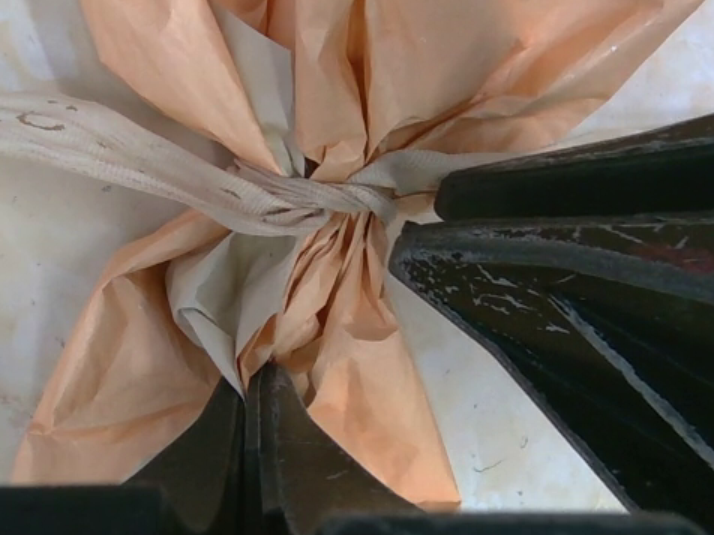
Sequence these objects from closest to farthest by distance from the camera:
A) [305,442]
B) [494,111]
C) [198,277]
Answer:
[305,442], [198,277], [494,111]

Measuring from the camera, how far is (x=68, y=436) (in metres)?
0.138

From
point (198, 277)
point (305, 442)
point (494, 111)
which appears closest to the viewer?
point (305, 442)

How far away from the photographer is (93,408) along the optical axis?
139 millimetres

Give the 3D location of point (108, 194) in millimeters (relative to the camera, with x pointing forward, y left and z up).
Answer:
(152, 61, 18)

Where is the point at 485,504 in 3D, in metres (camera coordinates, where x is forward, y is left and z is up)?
(0.203, -0.038, -0.073)

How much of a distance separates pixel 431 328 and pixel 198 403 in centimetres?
7.5

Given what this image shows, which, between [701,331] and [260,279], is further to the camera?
[260,279]

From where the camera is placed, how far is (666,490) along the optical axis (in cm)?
12.0

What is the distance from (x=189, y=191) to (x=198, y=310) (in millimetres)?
24

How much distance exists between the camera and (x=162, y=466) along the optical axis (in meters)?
0.084

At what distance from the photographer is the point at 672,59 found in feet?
0.755

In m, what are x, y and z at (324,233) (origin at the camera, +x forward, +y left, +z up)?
(0.139, 0.007, 0.007)

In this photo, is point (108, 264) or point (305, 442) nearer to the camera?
point (305, 442)

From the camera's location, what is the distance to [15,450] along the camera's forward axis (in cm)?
14.3

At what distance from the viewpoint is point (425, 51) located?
134 millimetres

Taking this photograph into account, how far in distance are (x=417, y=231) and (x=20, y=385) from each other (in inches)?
3.90

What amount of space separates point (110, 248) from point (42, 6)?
0.059 m

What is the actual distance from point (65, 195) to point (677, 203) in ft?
0.415

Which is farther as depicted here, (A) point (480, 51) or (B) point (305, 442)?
(A) point (480, 51)

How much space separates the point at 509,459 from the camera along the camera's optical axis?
0.677 ft

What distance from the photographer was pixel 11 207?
142 millimetres

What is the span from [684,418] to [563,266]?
31mm
